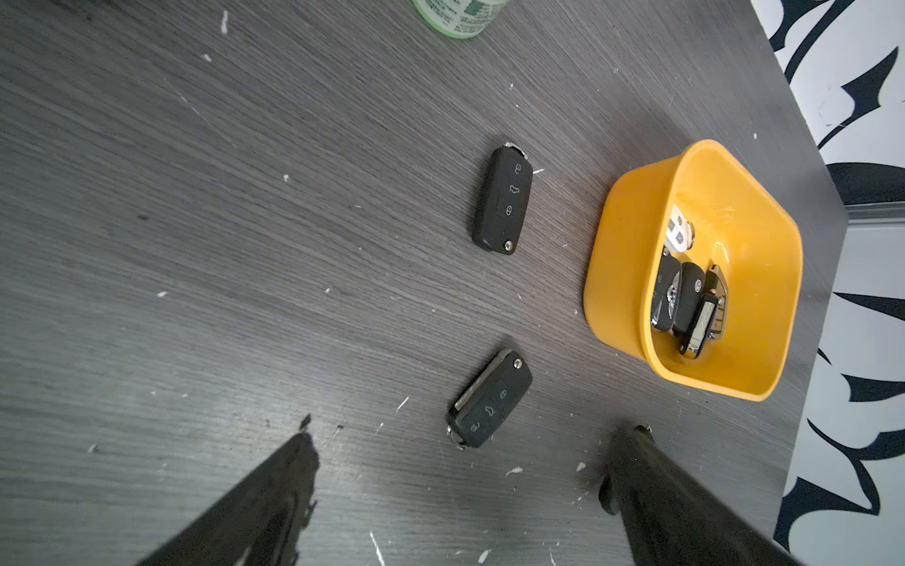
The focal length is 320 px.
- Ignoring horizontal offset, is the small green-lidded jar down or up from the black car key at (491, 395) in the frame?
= up
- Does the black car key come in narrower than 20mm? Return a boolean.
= false
